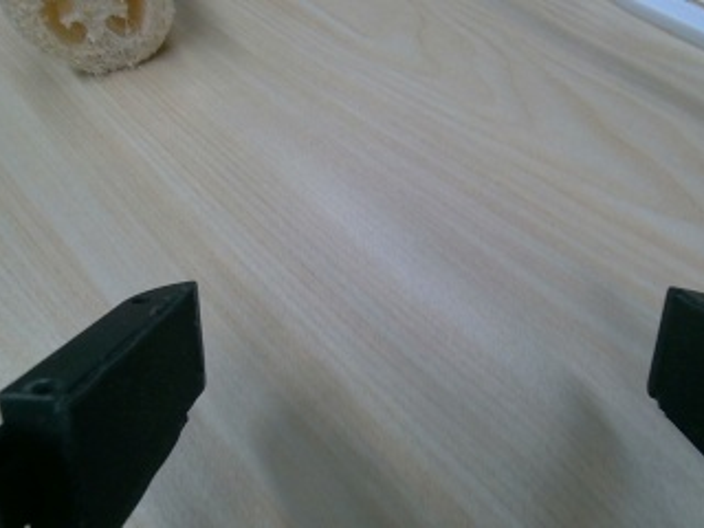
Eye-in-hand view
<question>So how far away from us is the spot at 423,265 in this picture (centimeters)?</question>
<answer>13.0 cm</answer>
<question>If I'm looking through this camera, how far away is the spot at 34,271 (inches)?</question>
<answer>5.4 in</answer>
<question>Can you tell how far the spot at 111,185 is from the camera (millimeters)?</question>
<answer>151 mm</answer>
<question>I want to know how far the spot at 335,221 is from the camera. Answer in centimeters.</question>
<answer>13.9 cm</answer>
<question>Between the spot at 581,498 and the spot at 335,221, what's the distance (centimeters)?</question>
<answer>9.2 cm</answer>
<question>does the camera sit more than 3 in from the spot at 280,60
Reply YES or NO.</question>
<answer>YES</answer>
